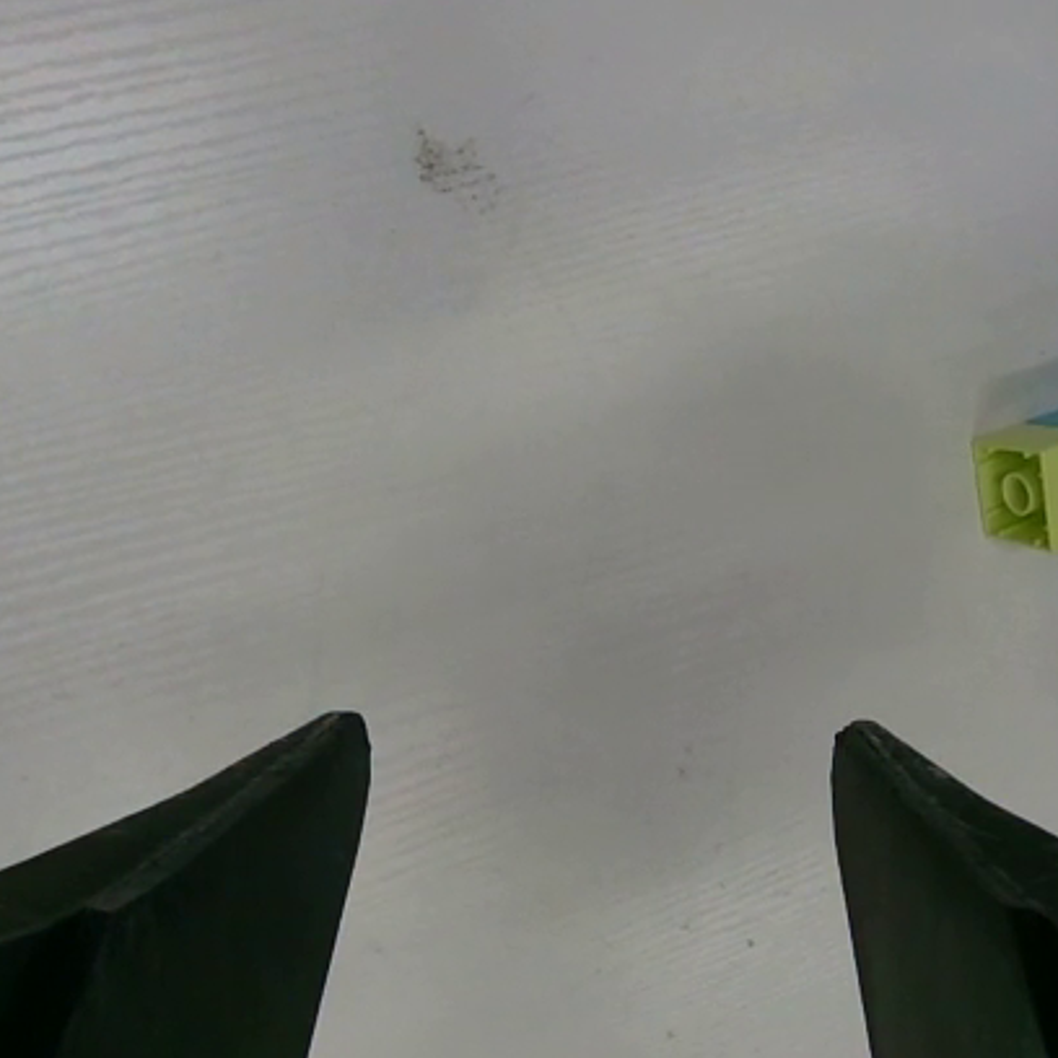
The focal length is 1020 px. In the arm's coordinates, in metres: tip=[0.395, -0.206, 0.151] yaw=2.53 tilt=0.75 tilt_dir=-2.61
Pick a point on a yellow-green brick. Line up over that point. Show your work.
Yellow-green brick: at (1035, 470)
Going straight down, the gripper lands at: (435, 587)
Error right in the image ≈ 0.169 m
Error up in the image ≈ 0.029 m
Image right, in the arm's axes = (cos(yaw), sin(yaw)) = (cos(2.53), sin(2.53)) = (-0.819, 0.574)
Image up, in the arm's axes = (-sin(yaw), cos(yaw)) = (-0.574, -0.819)
Move = error right × image right + error up × image up = 0.169 × (-0.819, 0.574) + 0.029 × (-0.574, -0.819) = (-0.155, 0.073) m
New position = tip + move = (0.395, -0.206) + (-0.155, 0.073) = (0.240, -0.133) m
Distance to move = √((-0.155)² + 0.073²) = 0.171 m
Lined up before moving (within 0.02 m)? 0.171 ≥ 0.02, so no
